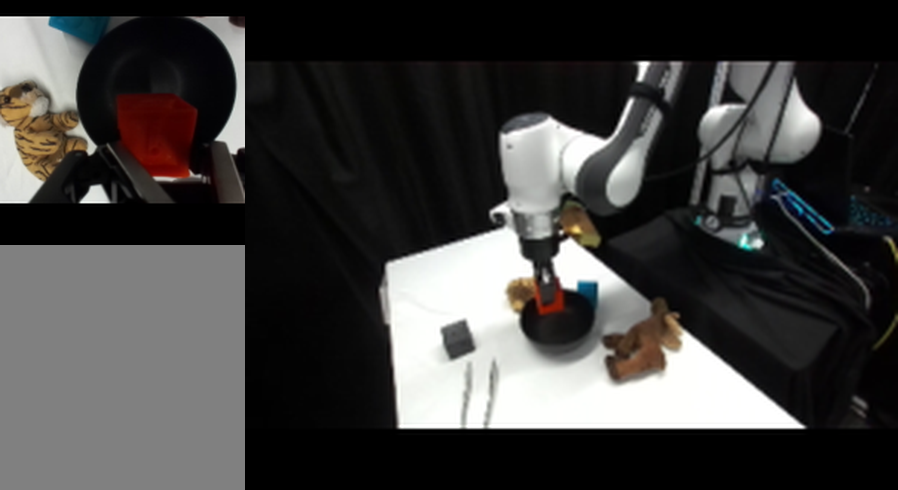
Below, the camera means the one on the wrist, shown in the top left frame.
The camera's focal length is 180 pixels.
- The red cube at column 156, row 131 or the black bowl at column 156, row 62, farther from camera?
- The black bowl is further away.
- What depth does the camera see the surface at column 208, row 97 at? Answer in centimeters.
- Roughly 22.8 cm.
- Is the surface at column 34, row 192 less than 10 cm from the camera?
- Nope
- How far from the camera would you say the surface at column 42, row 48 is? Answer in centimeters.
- Maybe 23.5 cm.
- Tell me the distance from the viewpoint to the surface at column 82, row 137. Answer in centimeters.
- 28.4 cm from the camera.
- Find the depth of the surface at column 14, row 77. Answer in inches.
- It's 9.8 in away.
